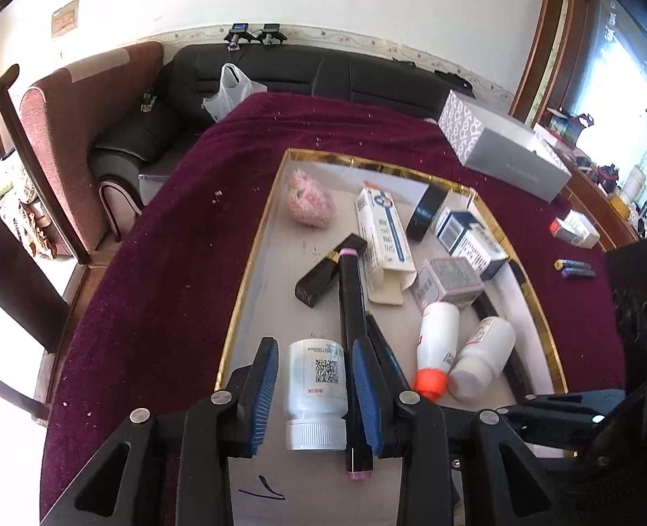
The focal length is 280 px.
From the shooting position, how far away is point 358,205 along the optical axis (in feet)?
0.877

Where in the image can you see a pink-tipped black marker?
[352, 332]

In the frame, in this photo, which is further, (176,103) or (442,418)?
(176,103)

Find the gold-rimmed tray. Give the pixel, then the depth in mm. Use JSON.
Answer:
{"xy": [244, 283], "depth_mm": 143}

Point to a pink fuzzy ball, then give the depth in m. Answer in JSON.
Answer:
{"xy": [310, 202], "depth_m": 0.216}

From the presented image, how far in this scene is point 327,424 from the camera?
0.107 m

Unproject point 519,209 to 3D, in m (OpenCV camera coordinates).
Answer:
(0.349, -0.100, 0.390)

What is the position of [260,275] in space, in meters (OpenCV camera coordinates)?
(-0.044, 0.009, 0.191)

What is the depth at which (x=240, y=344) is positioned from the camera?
0.148 m

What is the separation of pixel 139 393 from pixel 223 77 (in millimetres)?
1208

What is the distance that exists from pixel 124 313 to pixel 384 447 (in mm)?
177

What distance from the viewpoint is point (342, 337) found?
0.157 meters

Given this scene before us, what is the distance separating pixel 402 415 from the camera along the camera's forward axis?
0.232 ft

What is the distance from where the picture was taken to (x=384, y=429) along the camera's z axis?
0.221 ft

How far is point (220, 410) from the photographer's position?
68 mm

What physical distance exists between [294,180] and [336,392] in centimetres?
17.7

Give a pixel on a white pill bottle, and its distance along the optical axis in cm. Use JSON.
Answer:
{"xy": [317, 393], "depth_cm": 11.5}

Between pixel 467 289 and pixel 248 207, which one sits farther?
pixel 248 207

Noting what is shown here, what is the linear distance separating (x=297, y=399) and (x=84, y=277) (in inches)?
24.17

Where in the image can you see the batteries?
(575, 268)

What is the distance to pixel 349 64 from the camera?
3.695 feet

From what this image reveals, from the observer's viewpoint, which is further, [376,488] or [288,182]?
[288,182]
